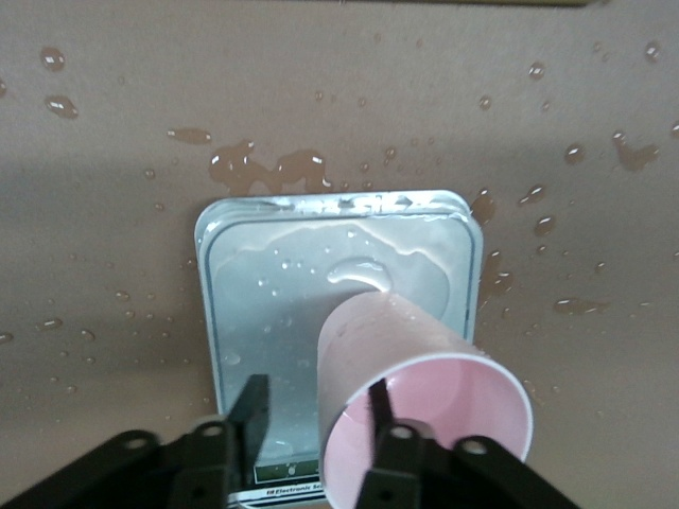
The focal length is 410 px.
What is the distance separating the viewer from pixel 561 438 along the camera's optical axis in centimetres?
31.5

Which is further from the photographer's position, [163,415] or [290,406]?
[163,415]

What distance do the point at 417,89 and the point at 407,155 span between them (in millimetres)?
35

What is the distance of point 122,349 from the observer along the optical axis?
240 millimetres

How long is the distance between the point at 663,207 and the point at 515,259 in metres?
0.10

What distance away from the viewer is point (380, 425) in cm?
12.5

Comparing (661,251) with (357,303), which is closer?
(357,303)

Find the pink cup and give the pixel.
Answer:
[421,415]

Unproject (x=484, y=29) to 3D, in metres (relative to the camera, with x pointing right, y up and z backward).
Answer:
(0.075, 0.121, -0.215)

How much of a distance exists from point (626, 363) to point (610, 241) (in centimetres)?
10.2

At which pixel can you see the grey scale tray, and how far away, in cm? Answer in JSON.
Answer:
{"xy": [255, 308], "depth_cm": 20.3}

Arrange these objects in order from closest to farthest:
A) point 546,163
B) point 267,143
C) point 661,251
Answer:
point 267,143
point 546,163
point 661,251

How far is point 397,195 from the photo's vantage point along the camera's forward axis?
21.1 cm

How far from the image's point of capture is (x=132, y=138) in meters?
0.21

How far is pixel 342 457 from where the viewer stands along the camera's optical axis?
0.533 feet

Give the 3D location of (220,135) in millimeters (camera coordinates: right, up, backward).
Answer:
(-64, 64, -212)

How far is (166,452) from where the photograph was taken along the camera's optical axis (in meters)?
0.12

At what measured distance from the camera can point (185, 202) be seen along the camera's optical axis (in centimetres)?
22.0

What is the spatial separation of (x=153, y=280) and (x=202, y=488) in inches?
6.50
